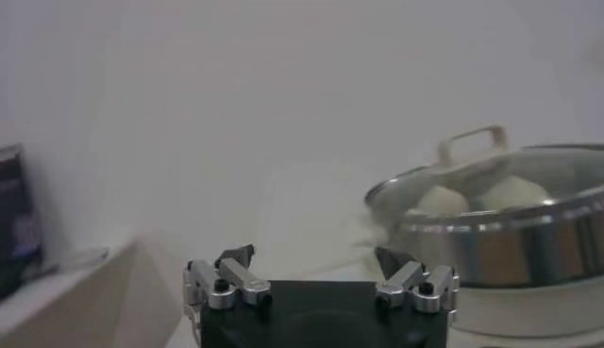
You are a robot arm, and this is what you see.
[request] Would you say the steamer at [500, 246] or the spot at pixel [582, 163] is farther from the camera?
[reply] the spot at pixel [582, 163]
[request] Please tell me the depth of the spot at pixel [328, 257] as seen from the camera. Answer in mm.
[reply] 756 mm
[request] Check whether the distance from the camera to the spot at pixel [293, 167] is below 1000 mm. (yes/no)
[reply] yes
[request] quick q: the spot at pixel [29, 207] under 500 mm from the cam? (yes/no)
[reply] no
